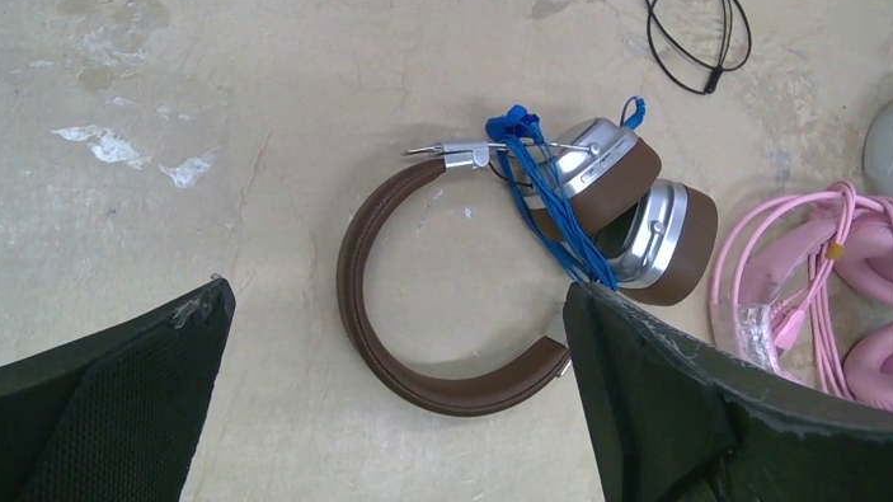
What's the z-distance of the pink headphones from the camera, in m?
0.380
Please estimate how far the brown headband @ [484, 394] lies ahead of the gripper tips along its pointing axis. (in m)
0.044
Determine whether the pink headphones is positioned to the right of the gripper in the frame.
Yes.
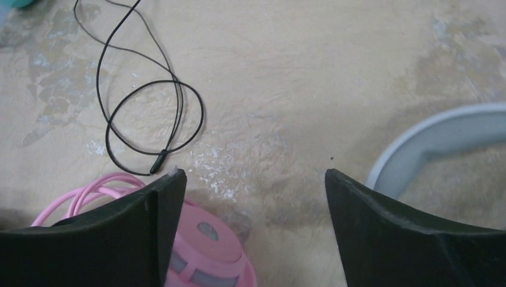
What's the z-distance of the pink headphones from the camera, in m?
0.141
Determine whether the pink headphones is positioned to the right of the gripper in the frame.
No.
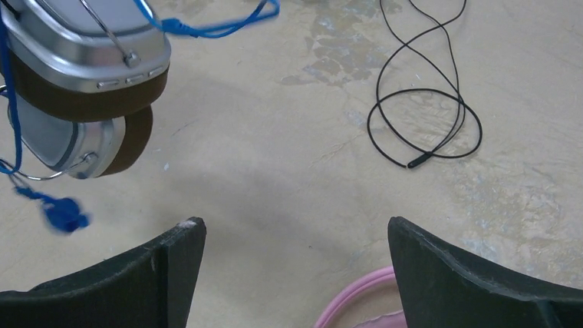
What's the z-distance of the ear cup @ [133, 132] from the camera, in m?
0.192
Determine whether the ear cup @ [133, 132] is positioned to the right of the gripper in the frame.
No.
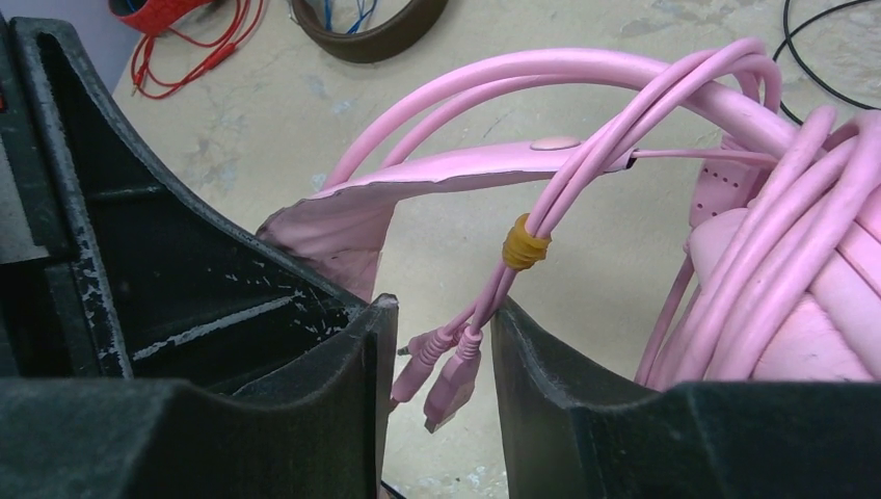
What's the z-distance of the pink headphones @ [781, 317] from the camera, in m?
0.095
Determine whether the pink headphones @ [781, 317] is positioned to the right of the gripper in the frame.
Yes.
